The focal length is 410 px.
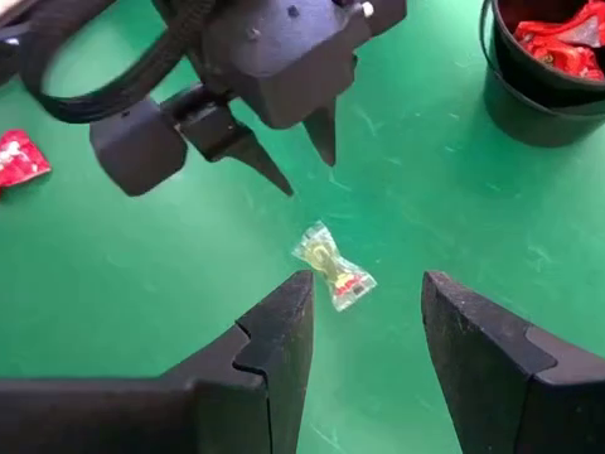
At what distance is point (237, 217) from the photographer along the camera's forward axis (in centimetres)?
39.3

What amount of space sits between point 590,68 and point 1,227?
589 millimetres

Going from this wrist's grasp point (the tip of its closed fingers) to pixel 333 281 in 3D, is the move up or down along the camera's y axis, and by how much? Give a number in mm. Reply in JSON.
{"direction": "down", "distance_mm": 29}

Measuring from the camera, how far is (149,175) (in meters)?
0.209

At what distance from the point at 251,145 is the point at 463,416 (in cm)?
18.5

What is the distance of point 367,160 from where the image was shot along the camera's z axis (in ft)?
1.263

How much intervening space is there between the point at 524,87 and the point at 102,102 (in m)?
0.271

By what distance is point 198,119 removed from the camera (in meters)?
0.214

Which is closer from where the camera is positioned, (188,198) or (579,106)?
(579,106)

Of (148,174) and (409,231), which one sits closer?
(148,174)

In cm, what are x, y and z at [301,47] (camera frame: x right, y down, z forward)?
(0.0, -7.0, 15.9)

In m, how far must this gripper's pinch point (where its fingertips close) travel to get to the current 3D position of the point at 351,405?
0.248

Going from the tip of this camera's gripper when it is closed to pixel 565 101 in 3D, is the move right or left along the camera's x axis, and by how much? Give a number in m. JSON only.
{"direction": "right", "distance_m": 0.166}

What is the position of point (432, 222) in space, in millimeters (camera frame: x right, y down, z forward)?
(116, -4, 354)

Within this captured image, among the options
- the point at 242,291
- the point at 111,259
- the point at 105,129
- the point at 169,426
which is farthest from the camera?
the point at 111,259

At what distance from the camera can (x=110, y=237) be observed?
0.414m

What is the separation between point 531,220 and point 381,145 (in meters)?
0.150

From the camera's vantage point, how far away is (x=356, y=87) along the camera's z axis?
0.412m

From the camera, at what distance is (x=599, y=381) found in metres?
0.043

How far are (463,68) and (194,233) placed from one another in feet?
1.014

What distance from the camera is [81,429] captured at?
37mm

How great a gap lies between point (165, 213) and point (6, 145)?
19.7cm

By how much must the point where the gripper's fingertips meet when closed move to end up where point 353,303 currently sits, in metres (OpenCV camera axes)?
(0.023, 0.047, 0.239)

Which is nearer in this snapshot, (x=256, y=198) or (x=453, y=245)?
(x=453, y=245)

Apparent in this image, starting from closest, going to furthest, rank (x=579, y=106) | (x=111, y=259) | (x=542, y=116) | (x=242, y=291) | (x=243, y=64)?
(x=243, y=64)
(x=579, y=106)
(x=542, y=116)
(x=242, y=291)
(x=111, y=259)

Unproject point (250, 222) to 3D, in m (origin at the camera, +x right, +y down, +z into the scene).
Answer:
(-0.048, -0.004, 0.389)

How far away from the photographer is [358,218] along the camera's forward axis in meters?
0.369
